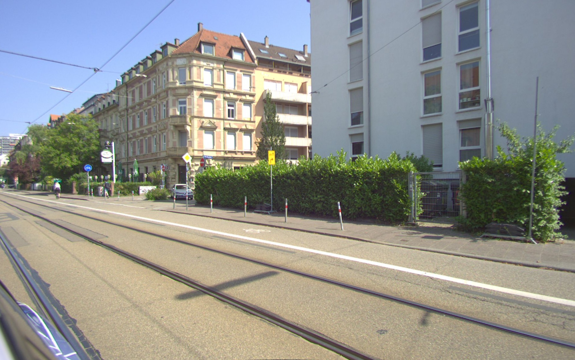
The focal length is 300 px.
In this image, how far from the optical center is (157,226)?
36.1 feet

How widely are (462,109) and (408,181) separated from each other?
6.78 metres

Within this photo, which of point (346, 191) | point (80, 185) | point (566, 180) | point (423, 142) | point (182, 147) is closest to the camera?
point (566, 180)

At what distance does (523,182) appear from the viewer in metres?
7.96

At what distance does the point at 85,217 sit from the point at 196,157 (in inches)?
770

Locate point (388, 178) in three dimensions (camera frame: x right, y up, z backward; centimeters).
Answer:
(374, 0, -1059)

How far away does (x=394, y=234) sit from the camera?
30.0ft

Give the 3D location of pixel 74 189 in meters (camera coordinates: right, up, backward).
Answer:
(-29.02, -1.44, -41.63)

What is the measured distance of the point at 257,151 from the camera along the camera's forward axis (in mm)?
37185

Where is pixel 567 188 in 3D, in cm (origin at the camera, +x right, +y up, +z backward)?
(766, -25, -806)

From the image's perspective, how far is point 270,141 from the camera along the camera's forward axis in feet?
120

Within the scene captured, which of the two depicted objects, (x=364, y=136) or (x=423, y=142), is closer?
(x=423, y=142)

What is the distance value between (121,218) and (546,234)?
15.5m

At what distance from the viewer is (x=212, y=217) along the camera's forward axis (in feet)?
47.2

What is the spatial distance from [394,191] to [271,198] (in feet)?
19.4

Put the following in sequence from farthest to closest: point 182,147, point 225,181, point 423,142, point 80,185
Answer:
point 80,185 > point 182,147 > point 225,181 > point 423,142

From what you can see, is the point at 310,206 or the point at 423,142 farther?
the point at 423,142

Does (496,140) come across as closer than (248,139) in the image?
Yes

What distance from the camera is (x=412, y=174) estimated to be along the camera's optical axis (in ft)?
32.8

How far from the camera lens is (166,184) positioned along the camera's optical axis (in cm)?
3474

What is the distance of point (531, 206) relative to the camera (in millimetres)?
7631

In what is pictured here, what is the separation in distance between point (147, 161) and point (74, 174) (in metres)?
15.3

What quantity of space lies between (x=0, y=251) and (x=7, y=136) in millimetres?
51110
